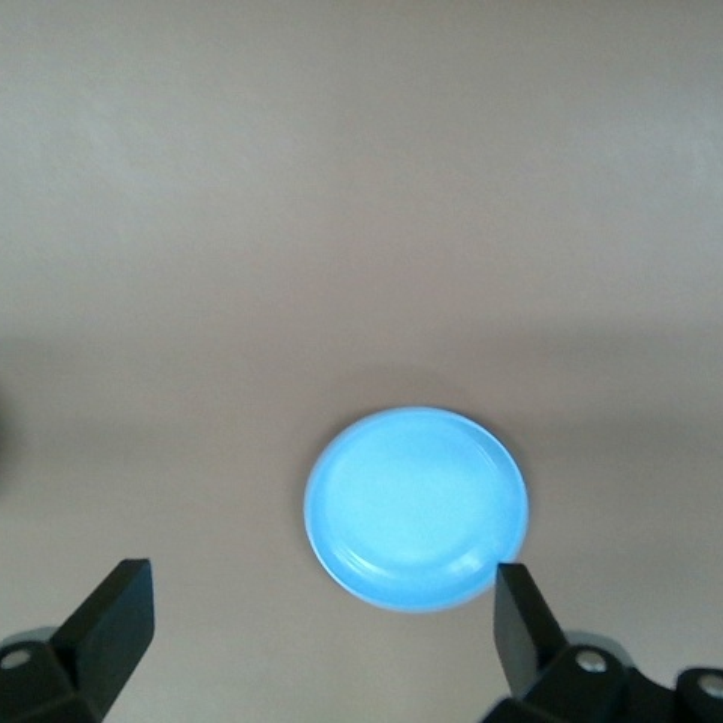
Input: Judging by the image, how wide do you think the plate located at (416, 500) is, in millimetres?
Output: 202 mm
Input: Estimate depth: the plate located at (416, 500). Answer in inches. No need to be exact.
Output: 21 in
